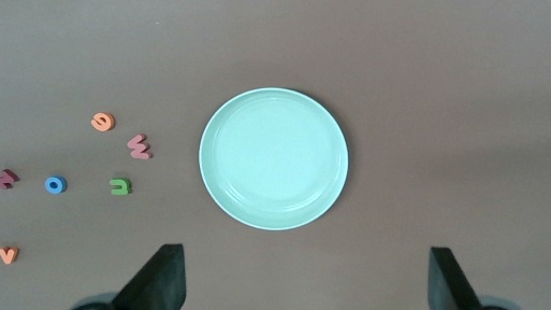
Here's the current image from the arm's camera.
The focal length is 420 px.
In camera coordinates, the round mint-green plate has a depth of 58 cm.
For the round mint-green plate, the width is 20 cm.
